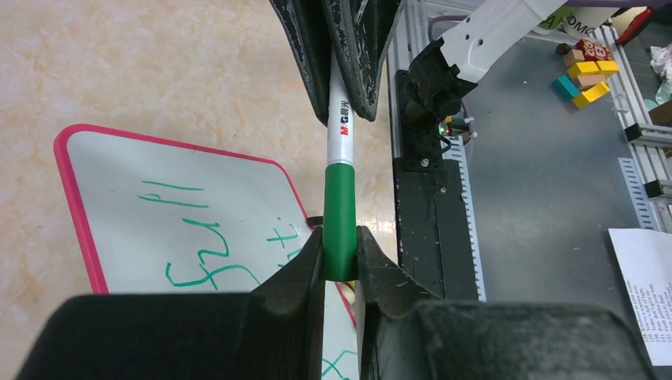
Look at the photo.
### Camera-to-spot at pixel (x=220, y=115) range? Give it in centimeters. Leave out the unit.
51.8

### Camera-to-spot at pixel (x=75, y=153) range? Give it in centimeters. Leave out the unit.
23.0

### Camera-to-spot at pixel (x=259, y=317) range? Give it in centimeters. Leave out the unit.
4.0

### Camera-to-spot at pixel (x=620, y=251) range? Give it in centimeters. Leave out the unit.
57.9

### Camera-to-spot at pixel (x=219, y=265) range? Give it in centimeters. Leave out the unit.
29.0

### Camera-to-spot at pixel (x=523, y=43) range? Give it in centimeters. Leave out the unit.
74.0

